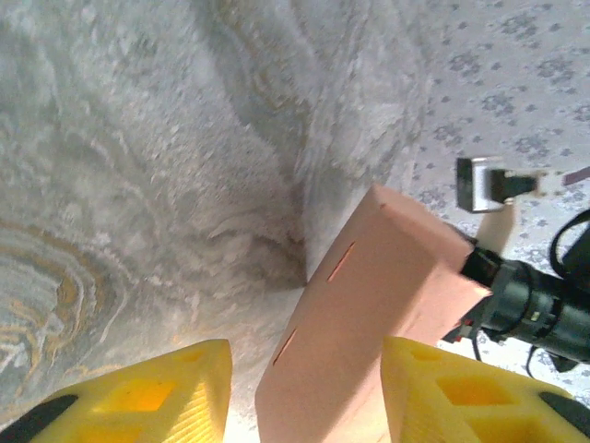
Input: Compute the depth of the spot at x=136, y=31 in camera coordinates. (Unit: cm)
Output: About 11.6 cm.
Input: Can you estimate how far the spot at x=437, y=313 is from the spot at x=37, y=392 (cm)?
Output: About 13.5 cm.
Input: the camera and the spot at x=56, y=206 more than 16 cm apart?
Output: No.
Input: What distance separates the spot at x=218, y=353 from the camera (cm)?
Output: About 8.1 cm.
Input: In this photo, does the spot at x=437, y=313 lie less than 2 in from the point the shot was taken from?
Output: No.
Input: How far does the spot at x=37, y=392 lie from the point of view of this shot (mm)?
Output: About 117 mm.
